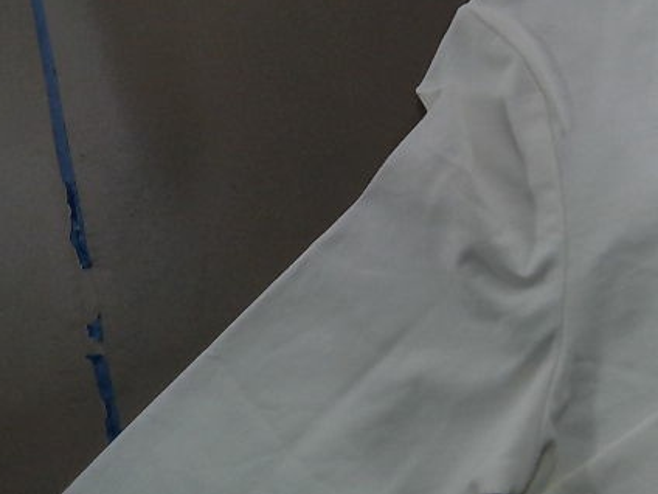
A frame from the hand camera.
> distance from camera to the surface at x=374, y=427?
322 mm
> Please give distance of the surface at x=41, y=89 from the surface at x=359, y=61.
214 mm
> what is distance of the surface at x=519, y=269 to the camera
302 mm
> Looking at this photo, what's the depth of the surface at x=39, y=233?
434 mm
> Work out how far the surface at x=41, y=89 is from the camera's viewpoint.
452 mm
